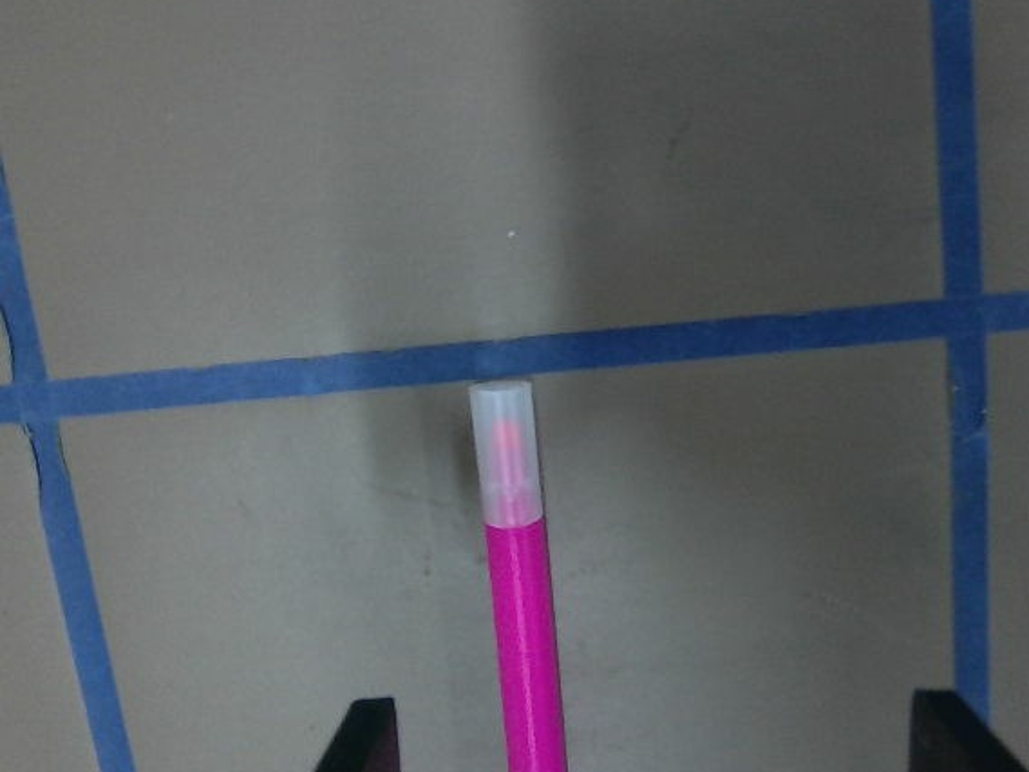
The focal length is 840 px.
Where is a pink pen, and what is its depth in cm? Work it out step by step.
Location: (525, 682)
Edge pixels: (492, 616), (552, 610)
Apparent size = sqrt((552 - 492)^2 + (616 - 610)^2) = 60 px
True size ≈ 1.6 cm
Distance = focal length * true size / apparent size = 840 * 1.6 / 60 = 22.4 cm
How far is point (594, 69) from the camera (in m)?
0.204
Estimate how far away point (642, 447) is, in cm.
22.2
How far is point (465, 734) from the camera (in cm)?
23.8
